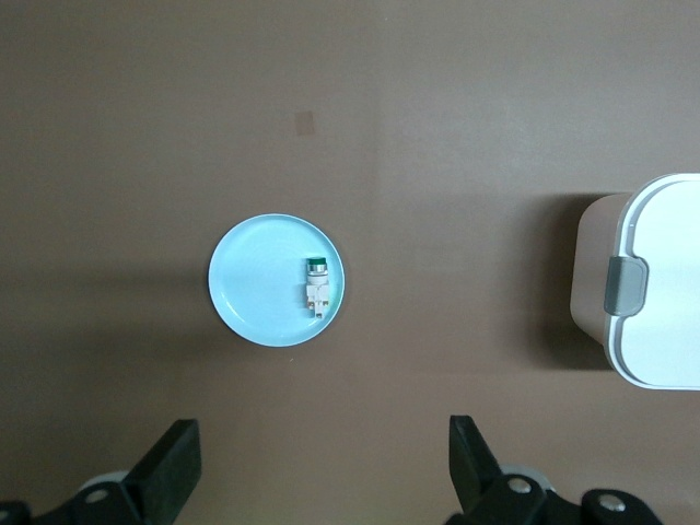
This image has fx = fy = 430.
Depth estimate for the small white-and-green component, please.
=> 56.4 cm
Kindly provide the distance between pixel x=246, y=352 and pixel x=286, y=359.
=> 5.7 cm
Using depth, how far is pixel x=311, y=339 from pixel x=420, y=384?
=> 17.4 cm
